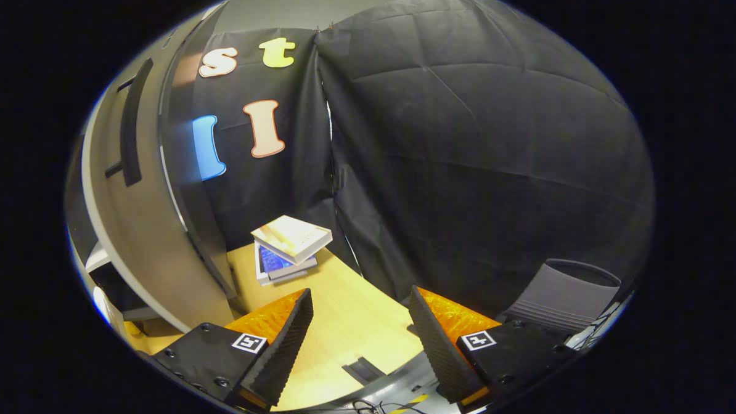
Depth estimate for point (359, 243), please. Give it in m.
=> 1.011 m.
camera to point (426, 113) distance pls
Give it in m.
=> 0.513 m.
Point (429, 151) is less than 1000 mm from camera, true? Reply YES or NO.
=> YES.
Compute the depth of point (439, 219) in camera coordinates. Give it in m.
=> 0.640 m.
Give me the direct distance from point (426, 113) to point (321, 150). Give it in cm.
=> 60.1 cm.
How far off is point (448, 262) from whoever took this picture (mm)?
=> 673 mm.
